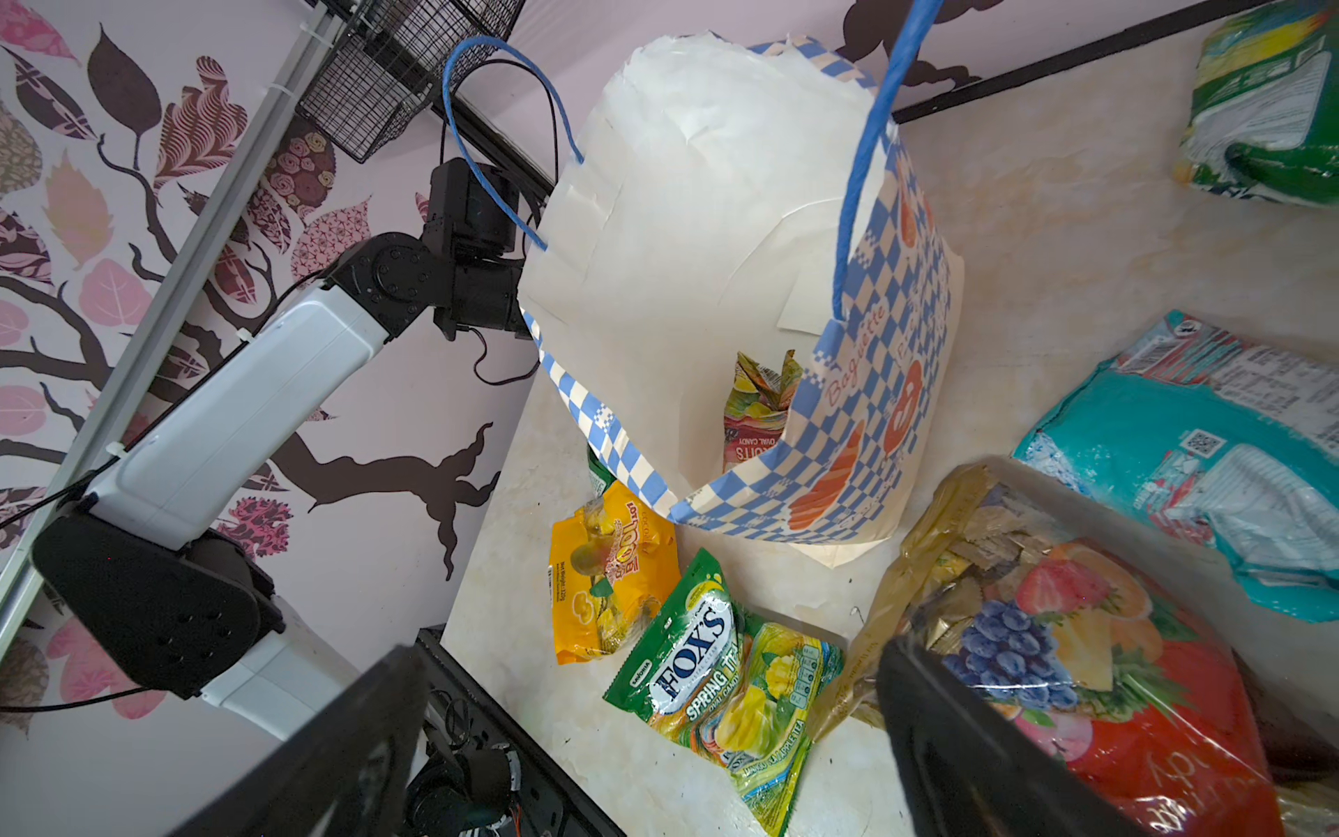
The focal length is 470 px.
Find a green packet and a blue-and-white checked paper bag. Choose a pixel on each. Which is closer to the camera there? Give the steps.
Green packet: at (722, 678), depth: about 38.2 cm
Blue-and-white checked paper bag: at (681, 271), depth: about 46.1 cm
Comparison: 38.2 < 46.1
Answer: green packet
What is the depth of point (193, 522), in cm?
31.9
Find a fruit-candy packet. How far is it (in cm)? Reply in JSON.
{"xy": [616, 550], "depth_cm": 46.7}
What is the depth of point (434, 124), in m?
0.717
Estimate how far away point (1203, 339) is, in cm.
28.5
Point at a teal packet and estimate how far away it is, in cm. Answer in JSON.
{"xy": [1192, 434], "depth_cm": 25.6}
